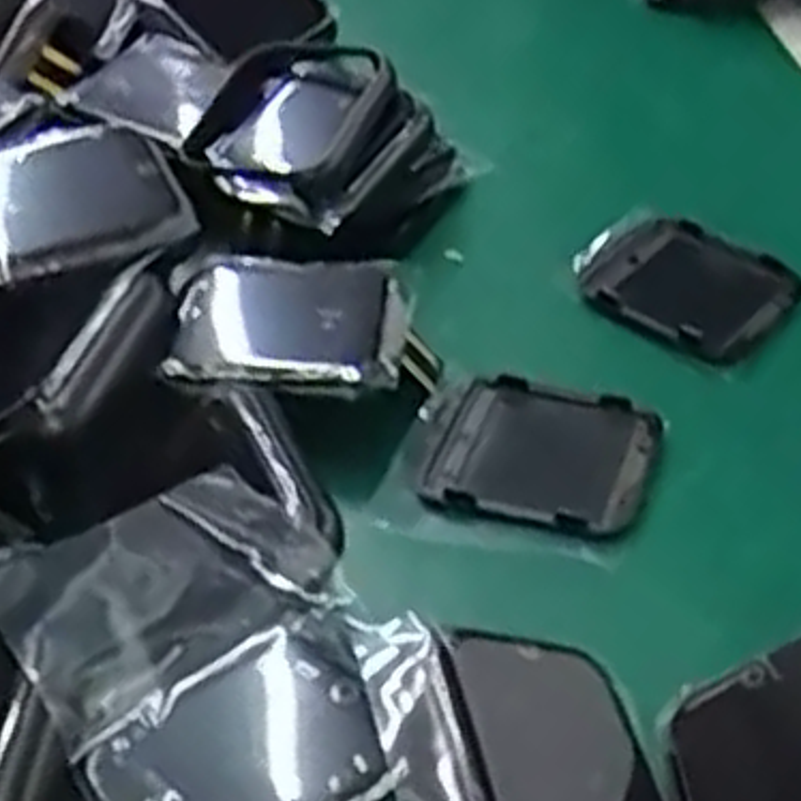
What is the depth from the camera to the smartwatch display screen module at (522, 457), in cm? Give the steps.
Opposite edges: (422, 431), (653, 475)
True span parallel to the image plane ≈ 4.2 cm
Span in pixels = √((653 − 422)² + (475 − 431)²) = 235 px
Focal length ≈ 1370 px
Distance = focal length × true span ÷ span in pixels = 1370 × 4.2 ÷ 235 = 24.5 cm
